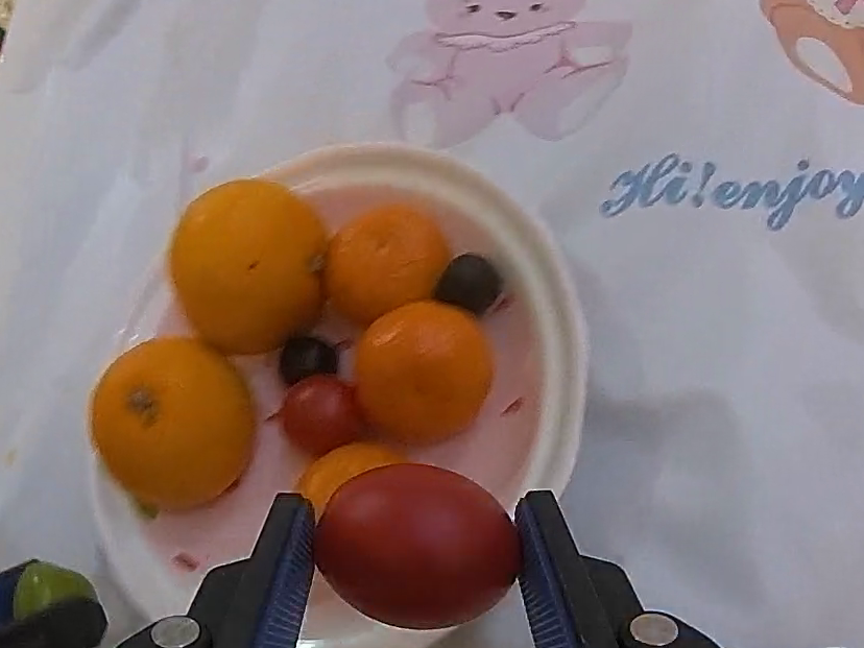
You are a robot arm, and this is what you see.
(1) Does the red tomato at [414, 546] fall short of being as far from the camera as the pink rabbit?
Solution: yes
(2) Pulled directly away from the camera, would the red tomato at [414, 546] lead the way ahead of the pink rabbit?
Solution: no
